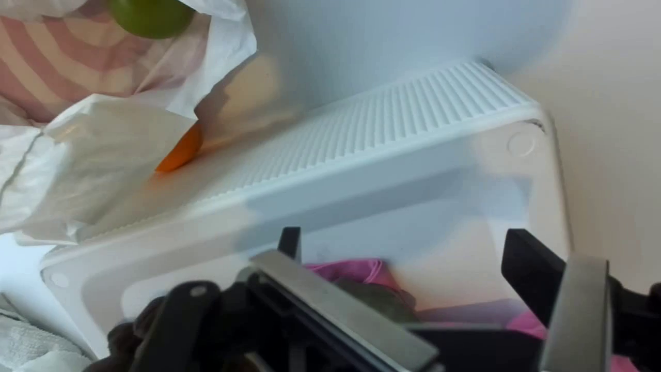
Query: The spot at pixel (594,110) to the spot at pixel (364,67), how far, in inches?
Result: about 8.2 inches
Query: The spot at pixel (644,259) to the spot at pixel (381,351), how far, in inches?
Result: about 18.0 inches
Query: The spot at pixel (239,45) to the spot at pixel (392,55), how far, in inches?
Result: about 5.2 inches
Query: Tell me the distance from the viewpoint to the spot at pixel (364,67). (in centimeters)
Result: about 34.4 centimeters
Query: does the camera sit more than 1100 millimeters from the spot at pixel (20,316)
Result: no
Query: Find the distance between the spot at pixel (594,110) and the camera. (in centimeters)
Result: about 33.8 centimeters
